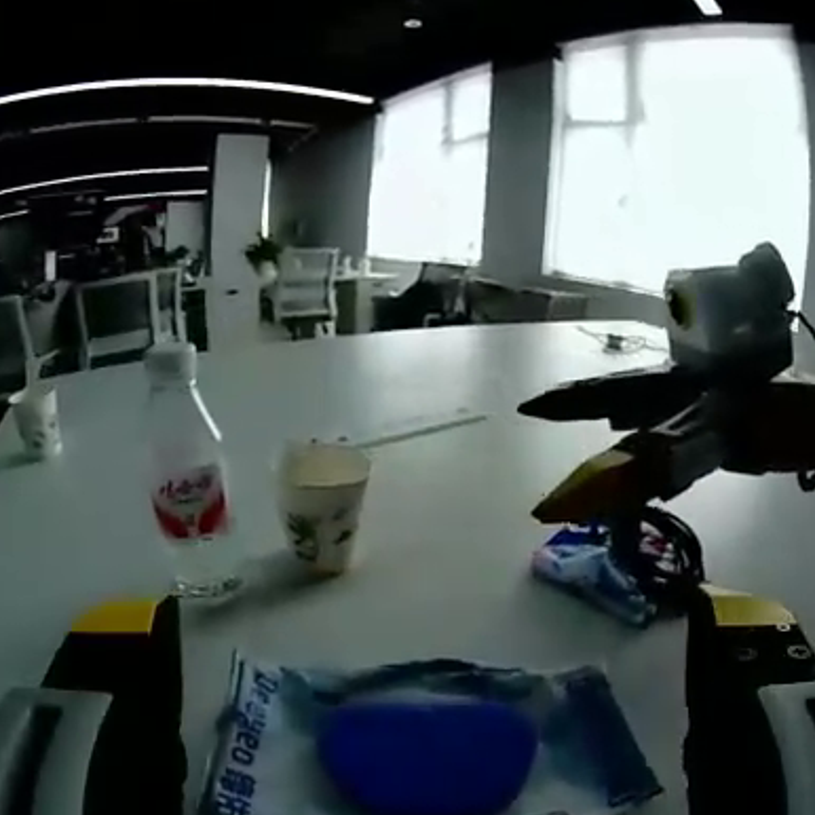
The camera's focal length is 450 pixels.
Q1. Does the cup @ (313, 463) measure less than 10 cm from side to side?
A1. yes

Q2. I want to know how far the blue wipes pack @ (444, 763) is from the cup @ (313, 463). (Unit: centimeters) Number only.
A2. 23.0

